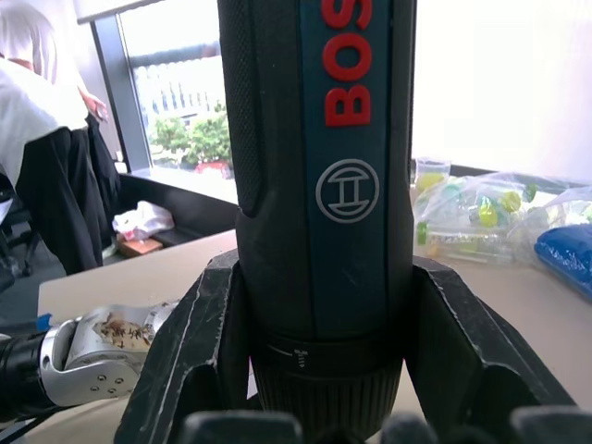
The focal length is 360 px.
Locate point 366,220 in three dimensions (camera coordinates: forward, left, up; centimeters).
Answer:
(6.4, -1.2, 0.0)

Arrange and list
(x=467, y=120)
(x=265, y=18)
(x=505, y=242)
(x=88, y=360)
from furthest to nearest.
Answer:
(x=467, y=120) → (x=505, y=242) → (x=88, y=360) → (x=265, y=18)

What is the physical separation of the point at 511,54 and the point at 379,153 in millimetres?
884

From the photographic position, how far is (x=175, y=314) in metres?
0.07

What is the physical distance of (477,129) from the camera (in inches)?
33.80

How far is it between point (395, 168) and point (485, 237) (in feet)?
1.76

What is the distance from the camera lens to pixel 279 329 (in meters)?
0.07

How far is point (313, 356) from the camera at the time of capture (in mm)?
73

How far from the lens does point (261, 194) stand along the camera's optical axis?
0.07 metres

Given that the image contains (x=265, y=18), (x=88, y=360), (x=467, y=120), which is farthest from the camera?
(x=467, y=120)

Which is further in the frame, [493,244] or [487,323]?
[493,244]

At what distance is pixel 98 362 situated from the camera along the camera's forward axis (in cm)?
23.7

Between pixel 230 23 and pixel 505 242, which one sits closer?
pixel 230 23

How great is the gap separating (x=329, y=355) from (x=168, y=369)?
31 mm

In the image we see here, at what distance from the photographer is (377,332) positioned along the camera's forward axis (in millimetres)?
74

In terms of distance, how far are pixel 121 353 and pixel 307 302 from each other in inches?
8.69

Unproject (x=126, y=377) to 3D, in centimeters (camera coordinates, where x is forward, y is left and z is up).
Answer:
(24.4, 11.5, -10.7)

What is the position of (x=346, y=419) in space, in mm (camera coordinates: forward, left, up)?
(80, -11, -44)

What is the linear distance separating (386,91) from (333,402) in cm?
6.3

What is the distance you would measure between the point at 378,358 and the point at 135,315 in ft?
0.77

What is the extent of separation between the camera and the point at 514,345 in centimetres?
5.9

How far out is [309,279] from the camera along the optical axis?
6.7cm

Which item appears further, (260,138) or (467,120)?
(467,120)
